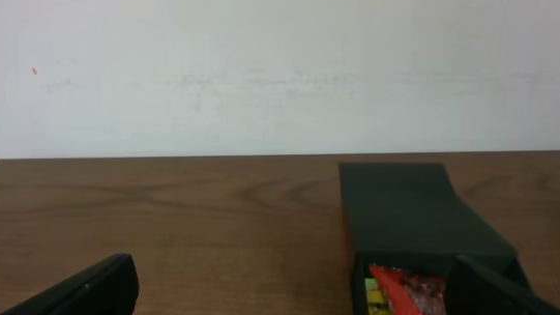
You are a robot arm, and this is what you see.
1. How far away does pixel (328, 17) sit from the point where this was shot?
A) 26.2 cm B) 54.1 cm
B
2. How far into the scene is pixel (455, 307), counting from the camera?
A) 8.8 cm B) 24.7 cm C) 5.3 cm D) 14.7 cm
A
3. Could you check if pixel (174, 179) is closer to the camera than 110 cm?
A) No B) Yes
B
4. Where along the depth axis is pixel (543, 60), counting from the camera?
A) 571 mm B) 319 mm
A
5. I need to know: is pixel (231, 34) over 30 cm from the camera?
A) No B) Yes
B
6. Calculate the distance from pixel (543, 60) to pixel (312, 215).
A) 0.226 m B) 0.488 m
B
